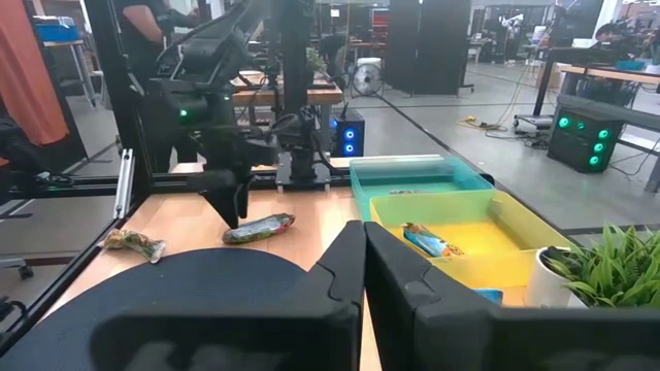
sideways offset of the small potted green plant at pixel 608,272 from fingertips ... right 26.3 cm
gripper line to the small potted green plant at pixel 608,272, vertical (wrist cam) ... down 13.8 cm
fingertips to the small potted green plant at pixel 608,272 along approach axis ... 17.4 cm
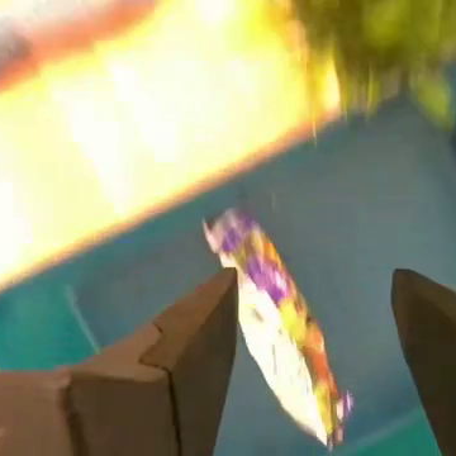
sideways offset of the blue bin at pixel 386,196 from fingertips ... right 5.2 cm
fingertips to the blue bin along approach axis ... 12.4 cm
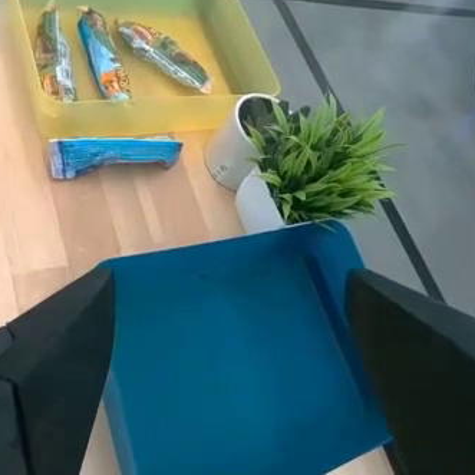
sideways offset of the small potted green plant at pixel 312,181 from fingertips ... right 10.2 cm
fingertips to the blue bin at pixel 238,396 along approach axis ... 22.0 cm
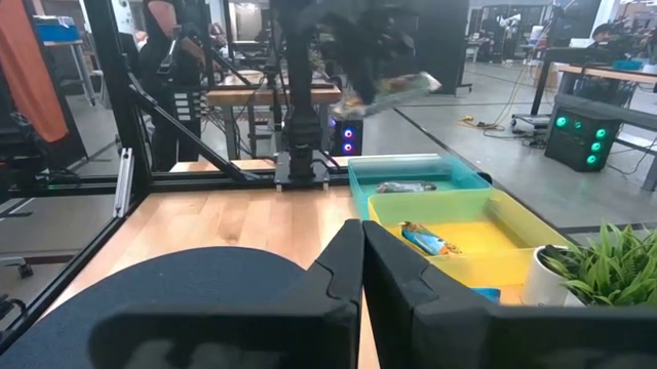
sideways offset of the small potted green plant at pixel 608,270 from fingertips ... right 26.4 cm
fingertips to the small potted green plant at pixel 608,270 along approach axis ... 17.4 cm
